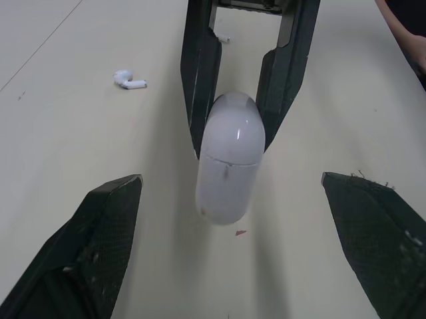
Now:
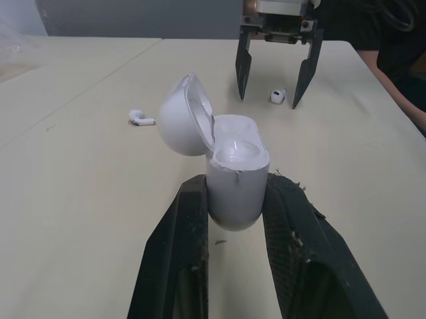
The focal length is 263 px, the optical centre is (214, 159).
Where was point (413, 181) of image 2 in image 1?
[415, 137]
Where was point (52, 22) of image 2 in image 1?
out of view
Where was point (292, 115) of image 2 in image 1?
hidden
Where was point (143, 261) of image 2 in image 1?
on the gripper
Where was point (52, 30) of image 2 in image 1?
out of view
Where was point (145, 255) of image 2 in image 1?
on the gripper
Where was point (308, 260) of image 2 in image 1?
on the gripper
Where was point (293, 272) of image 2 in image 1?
on the gripper
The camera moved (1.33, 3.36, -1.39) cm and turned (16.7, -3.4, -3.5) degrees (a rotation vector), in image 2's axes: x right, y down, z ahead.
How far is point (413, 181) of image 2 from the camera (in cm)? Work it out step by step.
In image 1: (415, 137)
Lens distortion: small
With the camera's turn undone = (415, 137) rotated by (-16.7, 3.4, 3.5) degrees = (445, 229)
Disparity in y = 229 - 181 = 48 px
Pixels from centre = 229 - 159 = 70 px
Depth = (focal length * move down - pixels from centre * move ahead) / disparity = (263 * 3.36 - 70 * (-1.39)) / 48 = (883.68 - (-97.3)) / 48 = 980.98 / 48 = 20.4 cm
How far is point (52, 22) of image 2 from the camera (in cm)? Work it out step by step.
In image 1: out of view, so can't triangulate
Depth: about 76.4 cm
